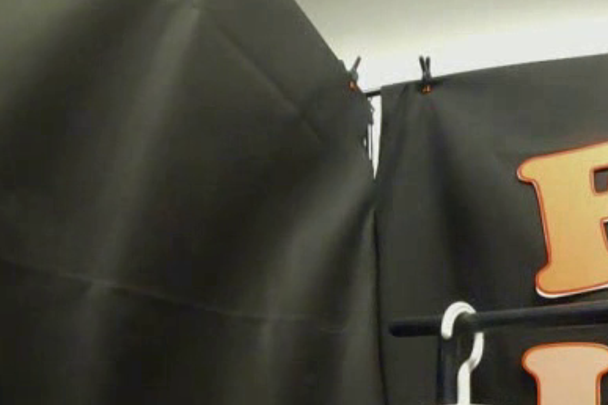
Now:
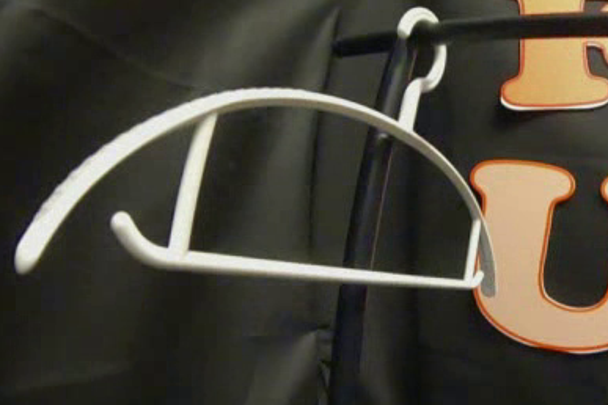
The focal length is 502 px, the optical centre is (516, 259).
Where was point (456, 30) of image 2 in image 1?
[489, 322]
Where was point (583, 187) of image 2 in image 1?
out of view
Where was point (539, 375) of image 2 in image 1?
out of view
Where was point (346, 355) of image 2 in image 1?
out of view
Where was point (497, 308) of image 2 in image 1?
out of view
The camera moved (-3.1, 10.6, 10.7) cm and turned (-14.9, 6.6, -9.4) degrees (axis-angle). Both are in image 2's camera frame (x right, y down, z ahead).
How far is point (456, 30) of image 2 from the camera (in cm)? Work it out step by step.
In image 1: (489, 322)
Lens distortion: too large to triangulate
Depth by eye ≈ 28.4 cm
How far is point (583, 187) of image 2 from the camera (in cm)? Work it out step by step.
In image 1: out of view, so can't triangulate
Depth by eye ≈ 73.9 cm
